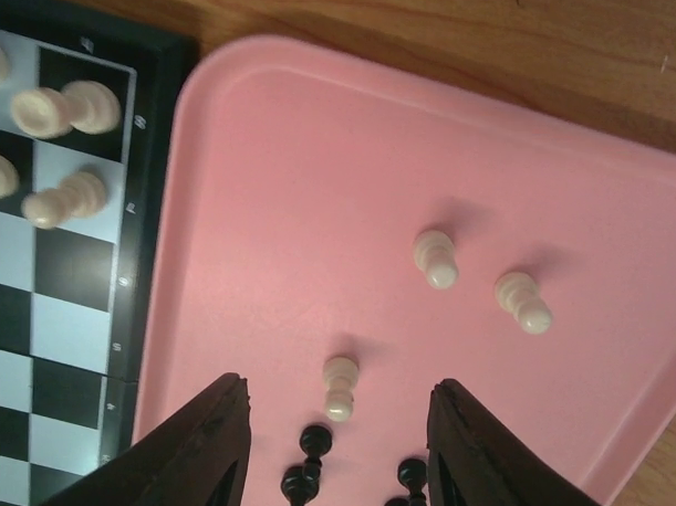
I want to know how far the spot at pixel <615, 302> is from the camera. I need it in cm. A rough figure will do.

I'd say 17 cm.

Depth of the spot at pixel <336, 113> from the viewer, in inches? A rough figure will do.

Around 6 in.

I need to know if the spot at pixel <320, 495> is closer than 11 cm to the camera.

nope

